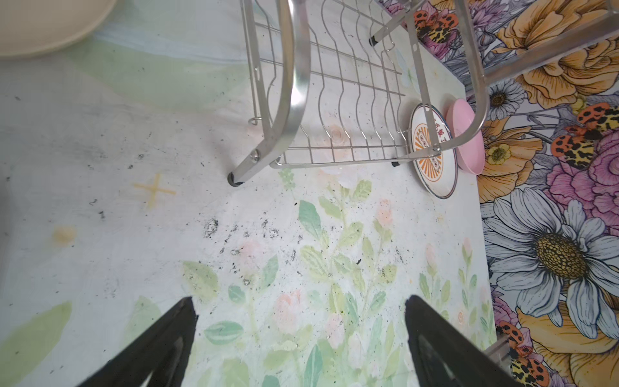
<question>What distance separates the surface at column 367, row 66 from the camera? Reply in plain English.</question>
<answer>That's 40.8 cm.</answer>
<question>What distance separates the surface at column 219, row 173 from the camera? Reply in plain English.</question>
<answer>That's 22.8 cm.</answer>
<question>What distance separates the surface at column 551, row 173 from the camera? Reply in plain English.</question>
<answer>That's 58.2 cm.</answer>
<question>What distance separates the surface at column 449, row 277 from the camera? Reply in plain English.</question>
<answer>That's 46.8 cm.</answer>
